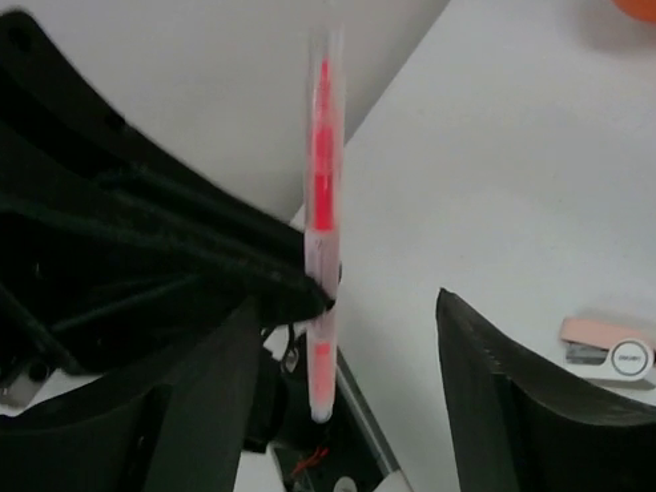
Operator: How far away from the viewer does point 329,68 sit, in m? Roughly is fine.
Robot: Its depth is about 0.12 m.
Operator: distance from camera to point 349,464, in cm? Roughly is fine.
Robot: Around 47 cm.
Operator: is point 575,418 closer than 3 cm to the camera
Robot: no
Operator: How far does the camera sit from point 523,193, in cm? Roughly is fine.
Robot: 43 cm or so.
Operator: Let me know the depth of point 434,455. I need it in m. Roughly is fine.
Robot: It's 0.41 m away.
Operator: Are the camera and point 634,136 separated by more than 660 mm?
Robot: no
